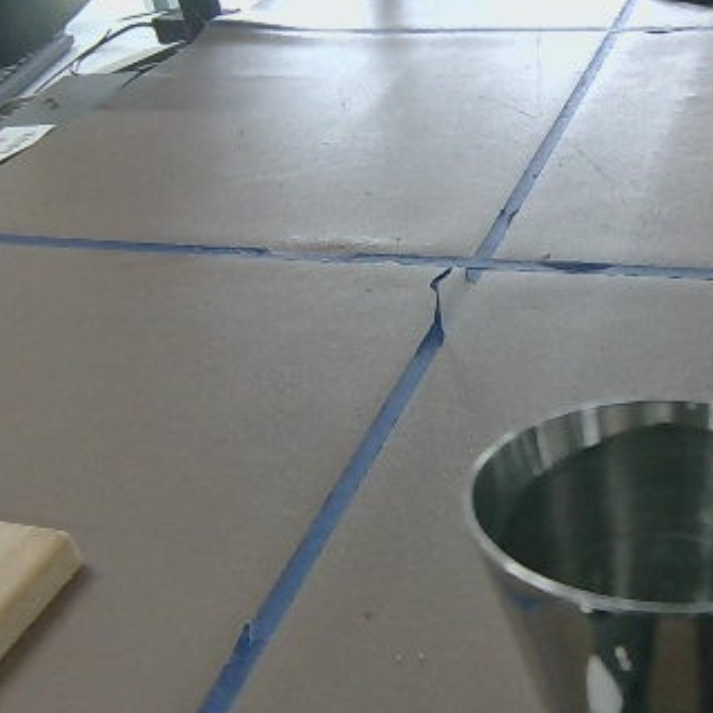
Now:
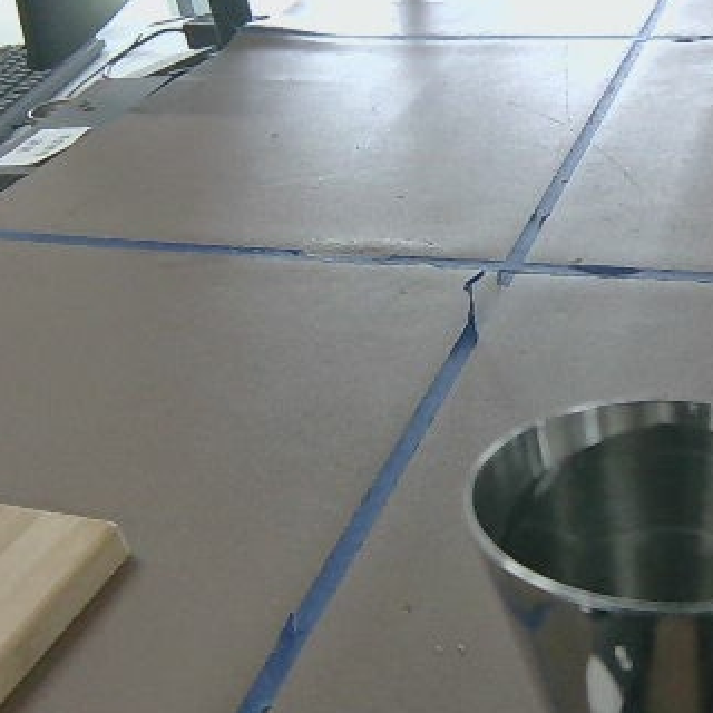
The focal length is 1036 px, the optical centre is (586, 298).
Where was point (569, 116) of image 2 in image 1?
[540, 110]
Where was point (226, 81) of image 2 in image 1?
[193, 77]
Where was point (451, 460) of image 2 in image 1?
[414, 462]
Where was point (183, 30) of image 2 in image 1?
[152, 25]
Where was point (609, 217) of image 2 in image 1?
[579, 212]
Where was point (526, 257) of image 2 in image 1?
[495, 253]
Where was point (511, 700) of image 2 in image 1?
[471, 710]
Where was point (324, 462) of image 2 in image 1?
[284, 466]
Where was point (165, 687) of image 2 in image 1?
[117, 701]
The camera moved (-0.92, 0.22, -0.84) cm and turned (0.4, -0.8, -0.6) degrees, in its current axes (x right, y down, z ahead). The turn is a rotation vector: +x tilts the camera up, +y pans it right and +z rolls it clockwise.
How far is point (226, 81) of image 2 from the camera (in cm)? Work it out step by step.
In image 1: (193, 77)
Lens distortion: small
With the camera's turn undone = (193, 77) rotated by (-0.4, 0.8, 0.6) degrees = (212, 82)
Disparity in x = 212 - 226 = -14 px
Pixels from centre = 212 - 586 = -374 px
Depth = (focal length * move right - pixels from centre * move ahead) / disparity = (1036 * (-0.92) - (-374) * (-0.84)) / (-14) = (-953.12 - 314.16) / (-14) = -1267.28 / (-14) = 90.5 cm
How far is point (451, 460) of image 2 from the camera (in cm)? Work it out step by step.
In image 1: (414, 462)
Lens distortion: small
With the camera's turn undone = (414, 462) rotated by (-0.4, 0.8, 0.6) degrees = (427, 467)
Disparity in x = 427 - 451 = -24 px
Pixels from centre = 427 - 586 = -159 px
Depth = (focal length * move right - pixels from centre * move ahead) / disparity = (1036 * (-0.92) - (-159) * (-0.84)) / (-24) = (-953.12 - 133.56) / (-24) = -1086.68 / (-24) = 45.3 cm
